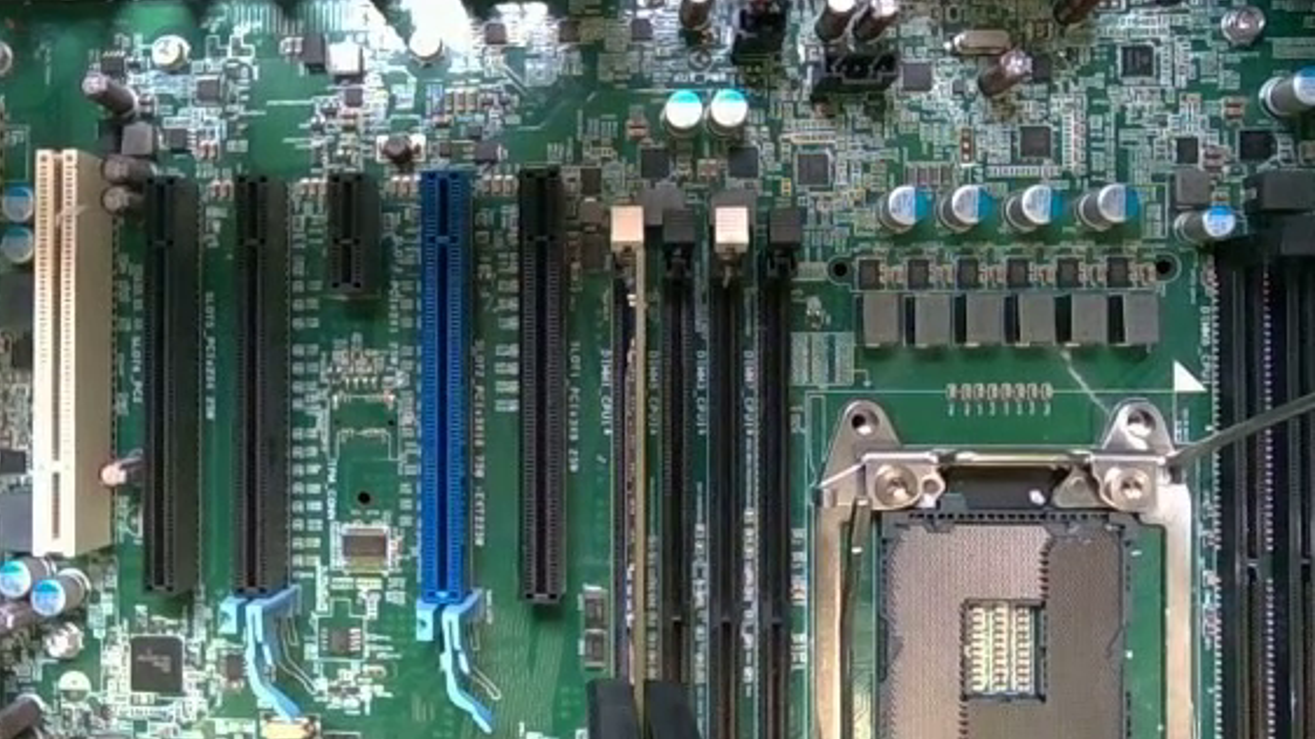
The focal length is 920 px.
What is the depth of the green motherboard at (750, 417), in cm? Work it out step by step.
True size ~ 23.7 cm
Opposite edges: (112, 420), (1214, 416)
Size in the image = sqrt((1214 - 112)**2 + (420 - 416)**2) = 1102 px
Depth = focal length * true size / size in the image = 920 * 23.7 / 1102 = 19.8 cm
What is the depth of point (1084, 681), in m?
0.19
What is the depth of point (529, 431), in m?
0.20
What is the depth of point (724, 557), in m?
0.20
